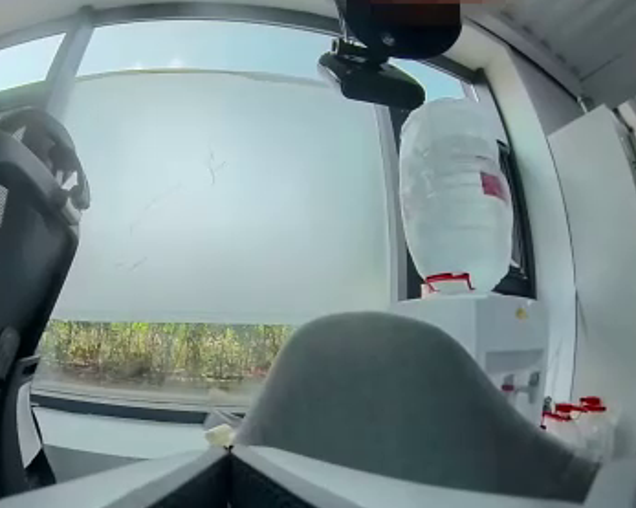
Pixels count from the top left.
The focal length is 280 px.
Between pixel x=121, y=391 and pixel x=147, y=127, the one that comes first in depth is pixel x=121, y=391.
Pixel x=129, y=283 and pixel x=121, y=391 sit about 0.46 m from each other.
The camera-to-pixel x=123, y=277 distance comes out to 0.88 m.
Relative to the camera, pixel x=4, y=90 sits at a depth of 0.77 m.
